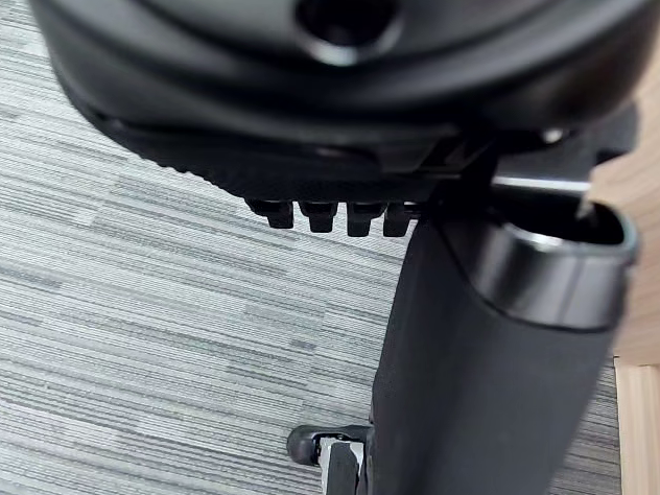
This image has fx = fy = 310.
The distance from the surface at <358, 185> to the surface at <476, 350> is 0.04 meters.
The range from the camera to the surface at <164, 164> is 0.06 meters.
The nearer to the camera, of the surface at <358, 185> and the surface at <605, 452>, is the surface at <358, 185>.
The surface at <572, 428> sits 0.05 meters from the camera.
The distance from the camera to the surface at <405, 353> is 0.06 meters.
